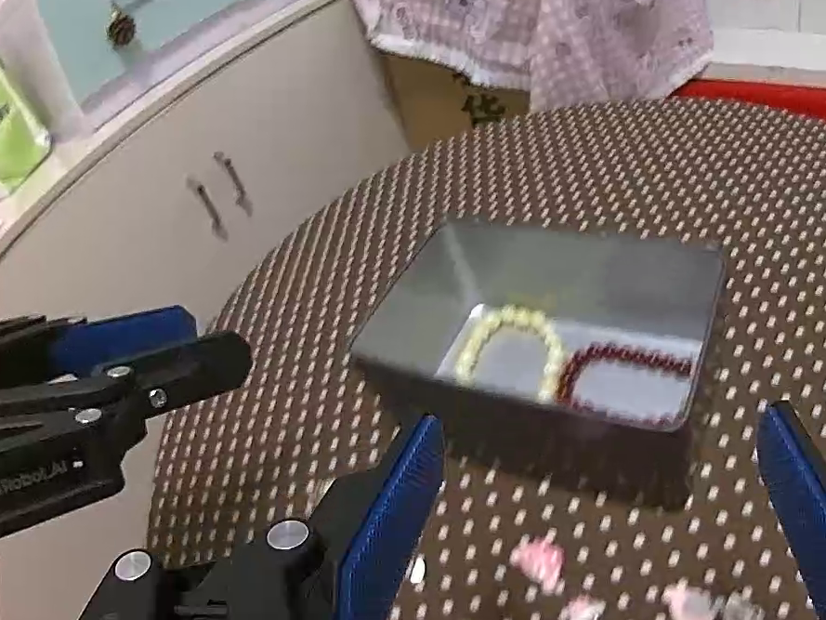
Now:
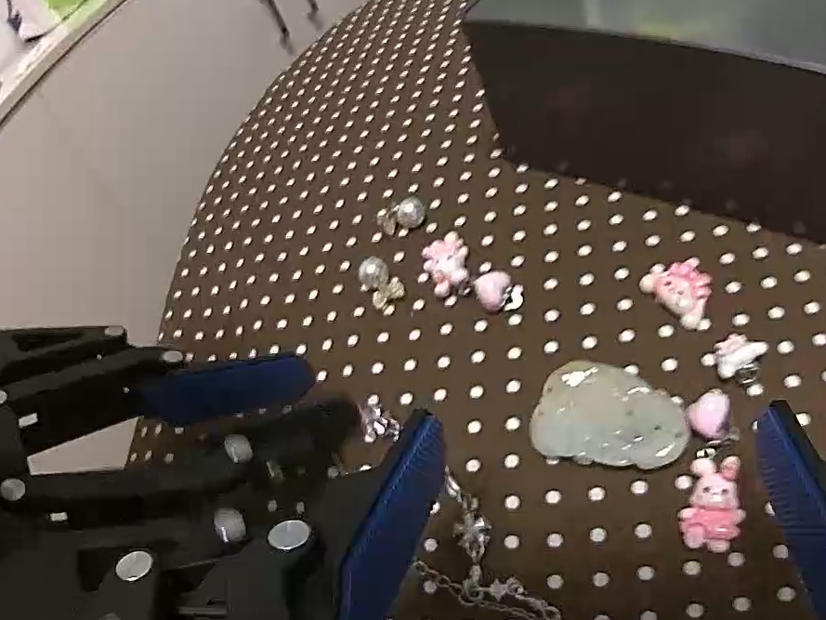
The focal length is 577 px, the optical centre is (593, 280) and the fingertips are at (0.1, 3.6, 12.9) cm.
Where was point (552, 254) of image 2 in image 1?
[443, 531]
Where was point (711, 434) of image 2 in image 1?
out of view
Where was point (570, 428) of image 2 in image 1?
out of view
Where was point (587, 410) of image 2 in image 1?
out of view
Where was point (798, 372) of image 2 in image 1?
out of view
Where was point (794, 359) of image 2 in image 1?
[630, 611]
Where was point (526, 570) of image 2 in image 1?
out of view
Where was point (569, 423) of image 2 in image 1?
out of view
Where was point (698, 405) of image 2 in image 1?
out of view
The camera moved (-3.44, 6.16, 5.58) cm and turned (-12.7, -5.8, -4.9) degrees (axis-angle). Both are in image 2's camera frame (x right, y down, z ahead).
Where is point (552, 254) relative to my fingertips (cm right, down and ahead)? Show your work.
Match in image 1: (443, 531)
Lens distortion: too large to triangulate
Depth by eye ≈ 20.4 cm
Right of the camera = (x - centre x) * depth / focal length = (552 - 593) * 20.4 / 577 = -1.4 cm
Down from the camera = (y - centre y) * depth / focal length = (254 - 280) * 20.4 / 577 = -0.9 cm
From the fingertips = (right, down, depth) - fingertips = (-1.4, -0.9, 20.4) - (0.1, 3.6, 12.9) = (-1.5, -4.5, 7.5) cm
Would the fingertips close on that exact spot? no
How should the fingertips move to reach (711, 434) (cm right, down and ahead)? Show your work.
Match in image 1: out of view, so can't triangulate
Depth by eye ≈ 15.0 cm
Right of the camera ≈ 3.2 cm
Down from the camera ≈ 4.2 cm
From the fingertips = (right, down, depth) - fingertips = (3.2, 4.2, 15.0) - (0.1, 3.6, 12.9) = (3.1, 0.6, 2.1) cm
Would the fingertips close on that exact spot? no
